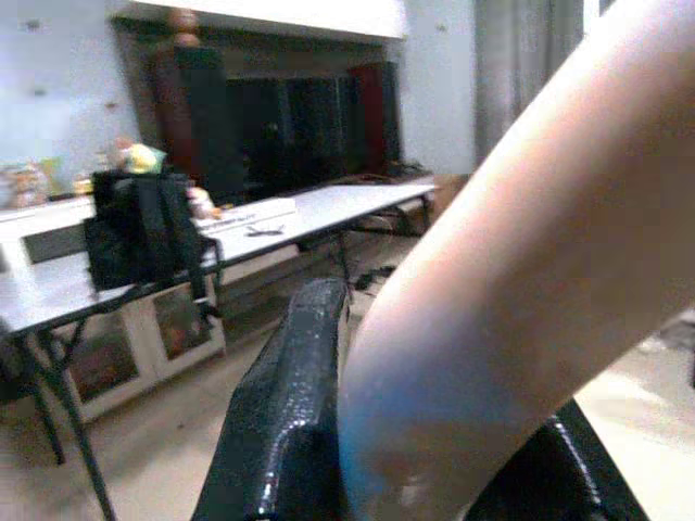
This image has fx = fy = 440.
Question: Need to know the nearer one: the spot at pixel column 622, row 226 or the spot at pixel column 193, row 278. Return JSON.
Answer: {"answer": "spot at pixel column 622, row 226"}

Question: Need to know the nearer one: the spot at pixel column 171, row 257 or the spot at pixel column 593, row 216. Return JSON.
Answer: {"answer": "spot at pixel column 593, row 216"}

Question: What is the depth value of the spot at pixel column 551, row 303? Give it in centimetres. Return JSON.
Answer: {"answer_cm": 6.4}

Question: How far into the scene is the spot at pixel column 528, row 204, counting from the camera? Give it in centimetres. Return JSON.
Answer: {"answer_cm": 6.5}

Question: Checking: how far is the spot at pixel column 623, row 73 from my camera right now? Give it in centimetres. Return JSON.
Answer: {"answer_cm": 6.2}

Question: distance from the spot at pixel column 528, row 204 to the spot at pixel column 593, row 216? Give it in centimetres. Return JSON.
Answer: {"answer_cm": 0.9}

